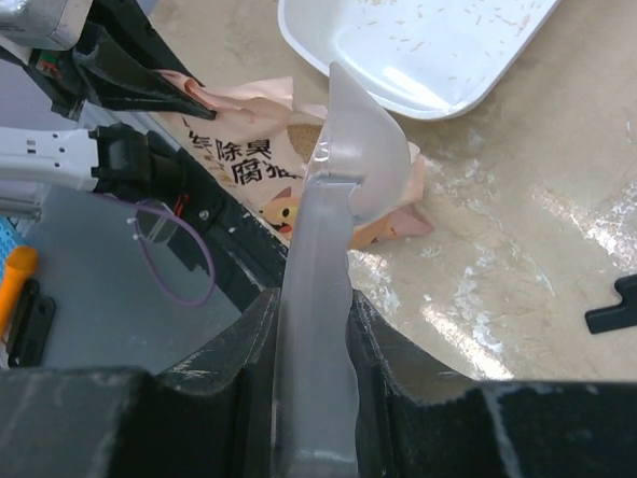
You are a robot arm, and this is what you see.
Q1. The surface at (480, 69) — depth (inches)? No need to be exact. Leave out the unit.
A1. 18

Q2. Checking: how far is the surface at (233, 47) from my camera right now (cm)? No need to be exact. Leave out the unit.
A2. 62

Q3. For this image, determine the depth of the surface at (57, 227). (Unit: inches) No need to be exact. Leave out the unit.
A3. 30

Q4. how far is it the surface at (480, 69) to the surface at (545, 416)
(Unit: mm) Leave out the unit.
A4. 498

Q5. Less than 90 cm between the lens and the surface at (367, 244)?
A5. yes

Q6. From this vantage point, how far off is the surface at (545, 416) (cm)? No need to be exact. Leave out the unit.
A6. 3

